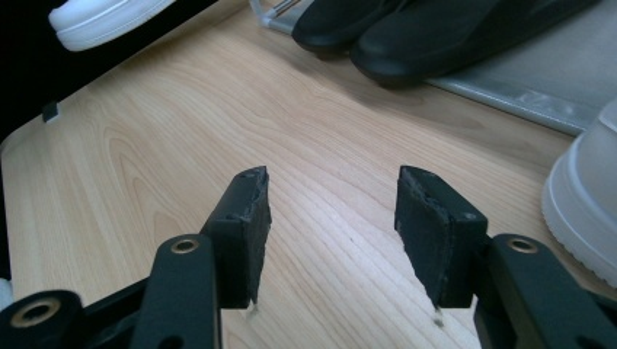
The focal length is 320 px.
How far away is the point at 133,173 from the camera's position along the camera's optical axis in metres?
0.308

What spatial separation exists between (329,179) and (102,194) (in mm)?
223

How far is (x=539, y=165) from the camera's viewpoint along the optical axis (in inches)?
7.96

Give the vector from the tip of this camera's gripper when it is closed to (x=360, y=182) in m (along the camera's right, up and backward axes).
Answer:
(0.029, 0.000, -0.119)

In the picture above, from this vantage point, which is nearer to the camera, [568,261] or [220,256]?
[220,256]

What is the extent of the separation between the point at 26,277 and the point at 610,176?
39.7cm

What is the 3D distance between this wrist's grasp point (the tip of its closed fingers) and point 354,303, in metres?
0.099

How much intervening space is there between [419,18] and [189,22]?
1.239 feet

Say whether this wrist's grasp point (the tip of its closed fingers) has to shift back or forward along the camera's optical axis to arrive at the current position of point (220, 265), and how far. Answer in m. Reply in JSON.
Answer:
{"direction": "back", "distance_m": 0.039}

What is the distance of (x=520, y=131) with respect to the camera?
220 mm

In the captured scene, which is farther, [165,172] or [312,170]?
[165,172]

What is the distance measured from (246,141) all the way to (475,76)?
0.201 metres

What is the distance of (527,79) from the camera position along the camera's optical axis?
241 millimetres

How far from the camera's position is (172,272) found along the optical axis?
0.060m

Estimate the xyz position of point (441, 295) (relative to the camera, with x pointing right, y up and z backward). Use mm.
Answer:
(32, -30, -76)

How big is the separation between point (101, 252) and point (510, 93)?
13.56 inches

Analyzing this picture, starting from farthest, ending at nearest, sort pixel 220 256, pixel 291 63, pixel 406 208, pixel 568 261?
pixel 291 63 → pixel 568 261 → pixel 406 208 → pixel 220 256

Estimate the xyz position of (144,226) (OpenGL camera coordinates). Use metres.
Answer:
(-0.136, -0.043, -0.262)

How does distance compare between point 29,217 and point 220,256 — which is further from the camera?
point 29,217

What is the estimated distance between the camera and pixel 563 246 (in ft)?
0.542

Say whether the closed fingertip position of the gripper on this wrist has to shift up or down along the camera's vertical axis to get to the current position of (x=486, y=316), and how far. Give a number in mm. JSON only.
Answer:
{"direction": "down", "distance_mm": 24}

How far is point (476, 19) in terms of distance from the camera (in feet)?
0.793

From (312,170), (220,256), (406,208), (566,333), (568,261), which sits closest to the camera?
(566,333)

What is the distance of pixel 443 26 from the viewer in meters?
0.252

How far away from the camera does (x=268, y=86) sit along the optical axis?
13.18 inches

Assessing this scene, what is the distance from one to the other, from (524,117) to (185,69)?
375 mm

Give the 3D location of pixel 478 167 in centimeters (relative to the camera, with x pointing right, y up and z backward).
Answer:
(11.5, 0.4, -21.2)
